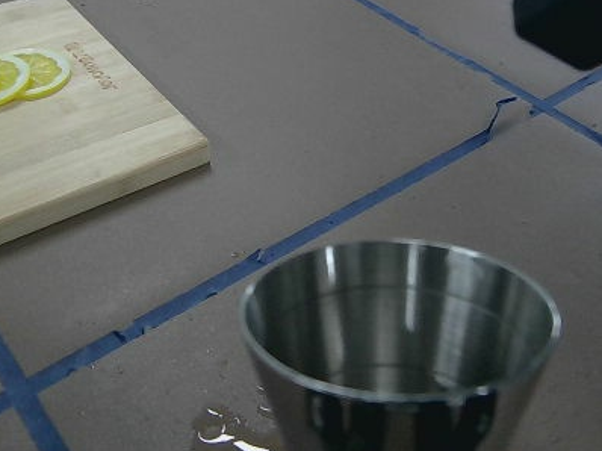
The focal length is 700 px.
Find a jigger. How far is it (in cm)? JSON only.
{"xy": [400, 353], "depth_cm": 13.8}
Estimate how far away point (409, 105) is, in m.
0.515
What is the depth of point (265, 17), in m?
0.603
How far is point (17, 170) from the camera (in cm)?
40.2
